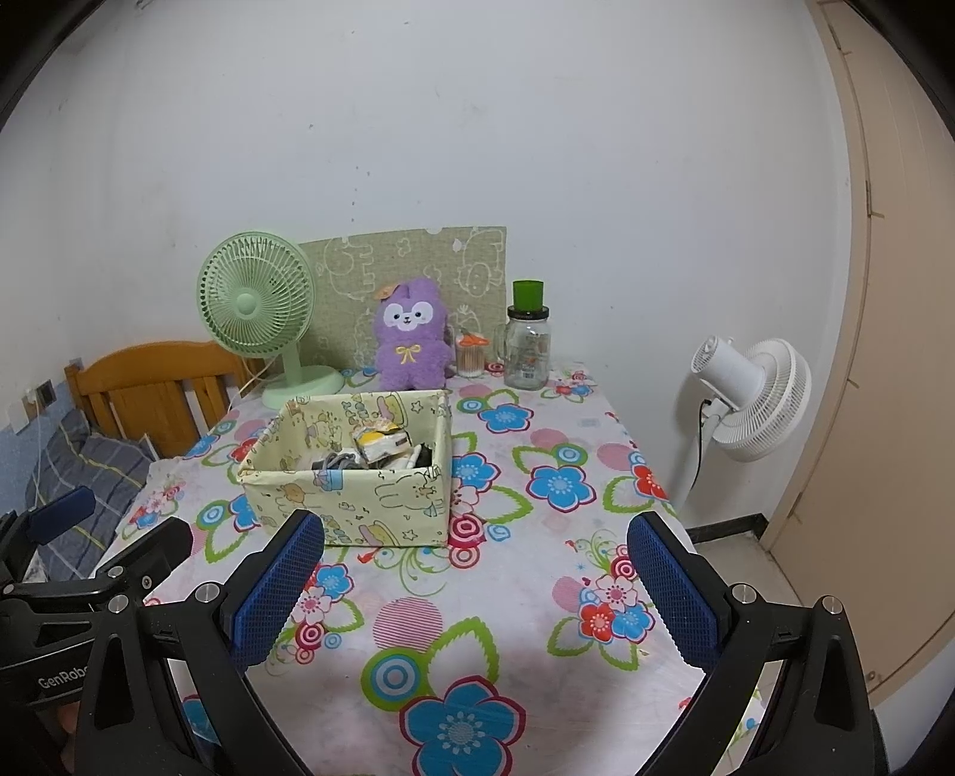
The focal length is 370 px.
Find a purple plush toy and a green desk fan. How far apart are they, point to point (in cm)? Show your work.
Purple plush toy: at (412, 357), depth ≈ 63.3 cm
Green desk fan: at (256, 286), depth ≈ 47.7 cm
Offset across the image ≈ 25.0 cm
Depth offset = 63.3 - 47.7 = 15.6 cm
Total distance = sqrt(offset across the image^2 + depth offset^2) = sqrt(25.0^2 + 15.6^2) = 29.5 cm
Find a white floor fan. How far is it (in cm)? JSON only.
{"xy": [761, 386], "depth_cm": 59.8}
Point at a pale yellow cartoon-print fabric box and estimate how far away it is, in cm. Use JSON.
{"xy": [373, 507], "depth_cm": 30.8}
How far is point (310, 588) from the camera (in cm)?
29.2
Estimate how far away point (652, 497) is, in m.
0.39
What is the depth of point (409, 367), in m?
0.64
